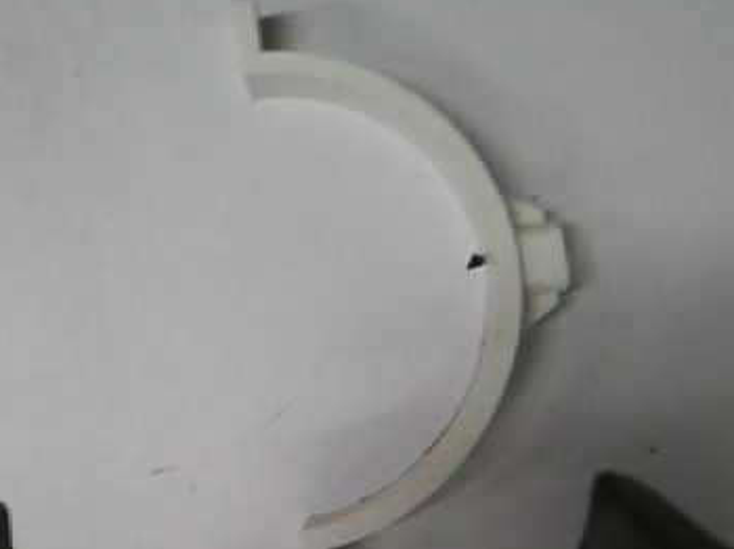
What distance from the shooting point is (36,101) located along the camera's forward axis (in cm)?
27.7

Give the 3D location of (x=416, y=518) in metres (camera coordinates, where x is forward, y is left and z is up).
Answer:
(0.263, -0.012, -0.062)

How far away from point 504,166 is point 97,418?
0.126 m

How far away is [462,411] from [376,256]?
0.159 ft

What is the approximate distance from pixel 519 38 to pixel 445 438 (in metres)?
0.109

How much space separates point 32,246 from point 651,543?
21.0 cm

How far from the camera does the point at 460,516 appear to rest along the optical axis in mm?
263

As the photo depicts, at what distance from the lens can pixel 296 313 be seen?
27.0cm

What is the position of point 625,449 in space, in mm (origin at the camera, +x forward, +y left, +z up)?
(266, -65, -44)

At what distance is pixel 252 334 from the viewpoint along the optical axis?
0.269m

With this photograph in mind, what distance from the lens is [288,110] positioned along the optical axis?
277mm

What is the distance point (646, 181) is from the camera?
0.902ft

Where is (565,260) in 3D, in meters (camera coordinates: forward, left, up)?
(0.257, -0.048, 0.003)

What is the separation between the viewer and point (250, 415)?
0.266 meters

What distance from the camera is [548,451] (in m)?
0.266

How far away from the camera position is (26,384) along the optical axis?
26.7 cm

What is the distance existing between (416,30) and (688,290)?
3.86 inches

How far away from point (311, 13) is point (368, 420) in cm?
11.0
